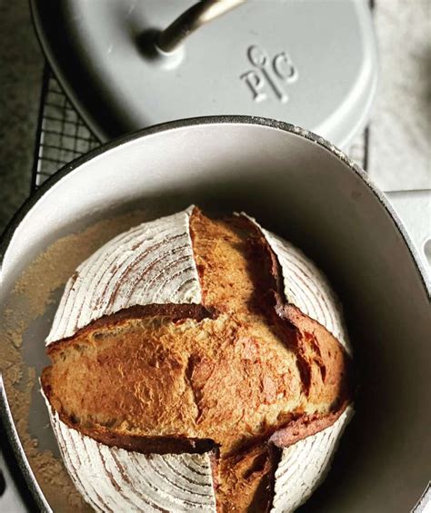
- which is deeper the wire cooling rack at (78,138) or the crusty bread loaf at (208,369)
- The wire cooling rack.
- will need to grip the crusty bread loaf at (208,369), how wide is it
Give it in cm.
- Approx. 18.0cm.
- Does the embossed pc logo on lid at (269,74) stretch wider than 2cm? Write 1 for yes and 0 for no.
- 1
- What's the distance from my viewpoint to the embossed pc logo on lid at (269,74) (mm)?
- Approx. 773mm.
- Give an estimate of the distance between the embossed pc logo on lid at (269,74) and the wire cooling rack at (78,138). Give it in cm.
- Approx. 14.9cm.
